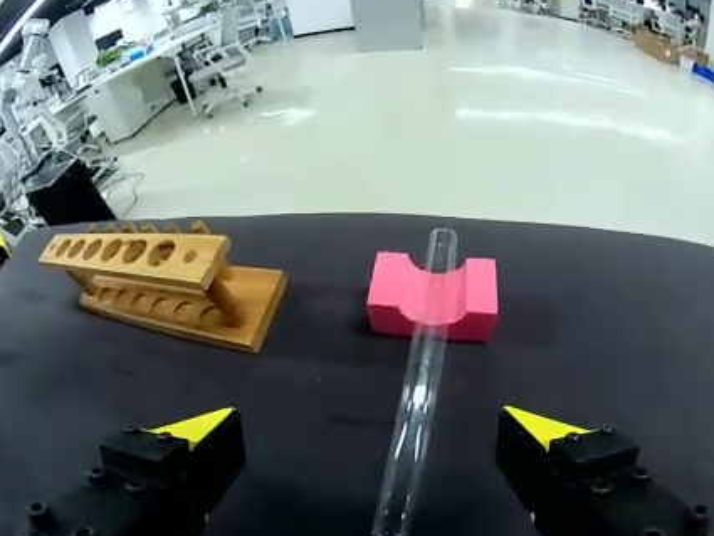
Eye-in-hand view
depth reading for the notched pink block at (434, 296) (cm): 22.5
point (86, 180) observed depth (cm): 153.4
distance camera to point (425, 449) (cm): 18.2
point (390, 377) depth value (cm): 21.7
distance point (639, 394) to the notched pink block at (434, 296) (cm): 16.3
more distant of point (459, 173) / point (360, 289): point (459, 173)
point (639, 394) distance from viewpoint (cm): 17.2
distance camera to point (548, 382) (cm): 19.4
